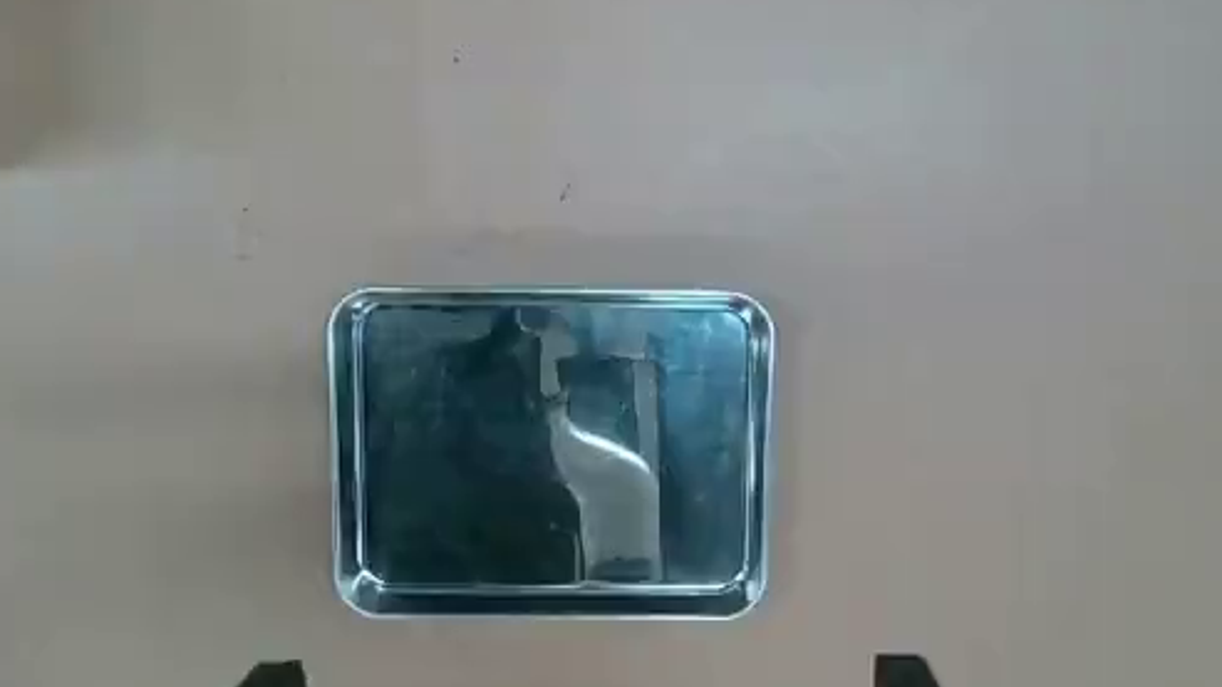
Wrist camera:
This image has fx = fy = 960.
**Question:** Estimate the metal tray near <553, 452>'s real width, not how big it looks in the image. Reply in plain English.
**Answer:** The metal tray near <553, 452> is approximately 27 cm in width.

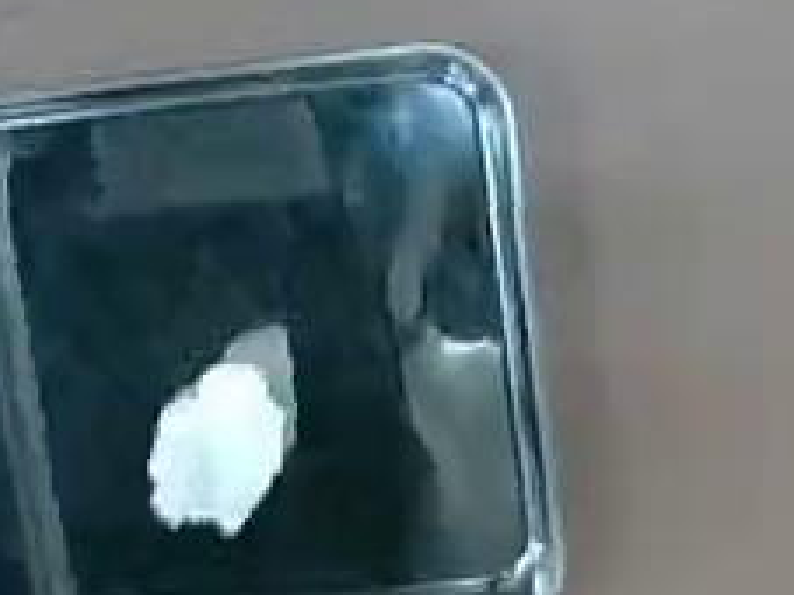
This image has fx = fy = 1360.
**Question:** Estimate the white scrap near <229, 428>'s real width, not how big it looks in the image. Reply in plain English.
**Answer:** The white scrap near <229, 428> is approximately 5 cm in width.

